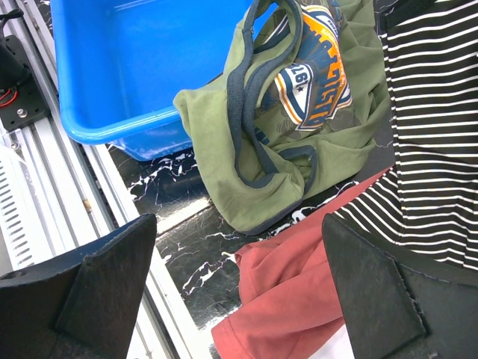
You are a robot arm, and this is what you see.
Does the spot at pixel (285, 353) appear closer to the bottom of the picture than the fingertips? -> yes
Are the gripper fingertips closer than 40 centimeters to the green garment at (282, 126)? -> yes
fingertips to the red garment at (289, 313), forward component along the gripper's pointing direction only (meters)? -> 0.006 meters
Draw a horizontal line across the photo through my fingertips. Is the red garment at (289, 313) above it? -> no
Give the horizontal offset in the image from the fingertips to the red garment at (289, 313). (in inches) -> 1.9 inches to the right
